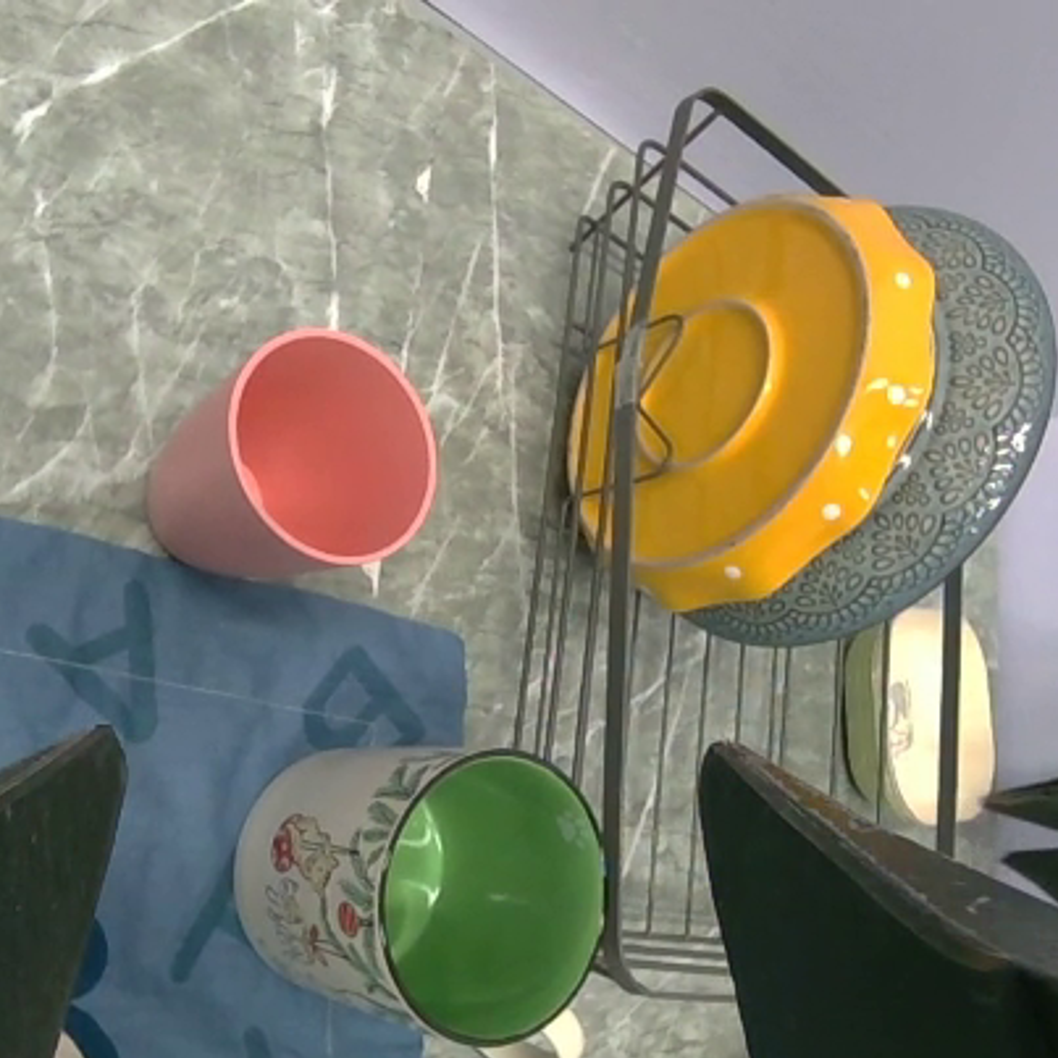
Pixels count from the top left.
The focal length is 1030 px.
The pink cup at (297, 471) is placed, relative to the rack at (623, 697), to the left in this shot.
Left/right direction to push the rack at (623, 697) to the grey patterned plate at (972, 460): right.
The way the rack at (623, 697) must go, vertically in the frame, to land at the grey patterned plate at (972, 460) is up.
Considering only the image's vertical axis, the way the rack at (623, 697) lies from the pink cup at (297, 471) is down.
